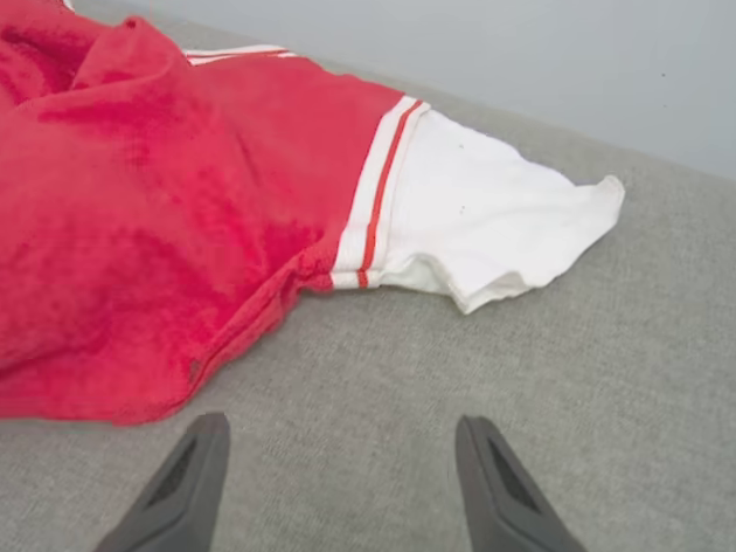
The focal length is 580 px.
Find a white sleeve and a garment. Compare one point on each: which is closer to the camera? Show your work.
White sleeve: pixel (494, 221), depth ≈ 27.4 cm
Garment: pixel (110, 188), depth ≈ 20.5 cm
Compare the depths: 20.5 < 27.4
Answer: garment
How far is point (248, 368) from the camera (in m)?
0.23
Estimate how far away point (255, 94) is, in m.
0.31
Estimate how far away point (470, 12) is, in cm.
47.3
